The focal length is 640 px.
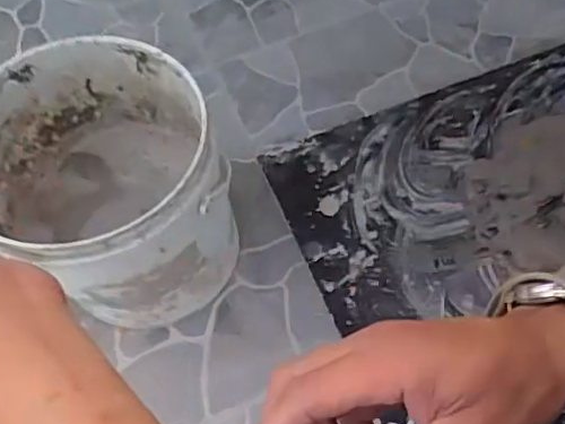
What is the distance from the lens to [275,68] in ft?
2.696

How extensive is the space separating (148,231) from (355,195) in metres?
0.257

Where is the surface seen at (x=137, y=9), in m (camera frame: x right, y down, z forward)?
(-0.173, -0.245, 0.891)

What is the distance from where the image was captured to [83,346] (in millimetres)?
306

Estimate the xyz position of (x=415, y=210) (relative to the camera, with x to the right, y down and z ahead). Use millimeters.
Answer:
(139, 0, 661)

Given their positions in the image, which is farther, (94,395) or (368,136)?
(368,136)

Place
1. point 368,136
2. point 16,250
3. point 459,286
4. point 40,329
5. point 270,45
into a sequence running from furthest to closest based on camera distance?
point 270,45, point 368,136, point 459,286, point 16,250, point 40,329

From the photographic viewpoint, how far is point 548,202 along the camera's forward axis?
0.632m

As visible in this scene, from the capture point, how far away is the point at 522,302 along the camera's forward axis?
0.982 feet

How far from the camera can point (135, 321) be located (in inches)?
24.73

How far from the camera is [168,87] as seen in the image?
0.605 metres

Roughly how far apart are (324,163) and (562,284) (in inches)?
17.65

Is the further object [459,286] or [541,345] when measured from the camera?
[459,286]

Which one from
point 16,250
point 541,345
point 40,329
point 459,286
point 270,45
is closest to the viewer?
point 541,345

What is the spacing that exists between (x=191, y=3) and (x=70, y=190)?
43.8 centimetres

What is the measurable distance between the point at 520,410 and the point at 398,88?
0.578 metres

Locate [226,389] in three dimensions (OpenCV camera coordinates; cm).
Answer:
(-5.1, 16.6, 59.6)

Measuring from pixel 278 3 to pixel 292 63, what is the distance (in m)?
0.109

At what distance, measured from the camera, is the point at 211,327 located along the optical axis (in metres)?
0.633

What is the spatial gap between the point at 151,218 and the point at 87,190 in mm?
185

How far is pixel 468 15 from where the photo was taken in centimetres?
82.6

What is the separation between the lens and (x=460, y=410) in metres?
0.235

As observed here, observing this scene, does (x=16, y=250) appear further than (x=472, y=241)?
No
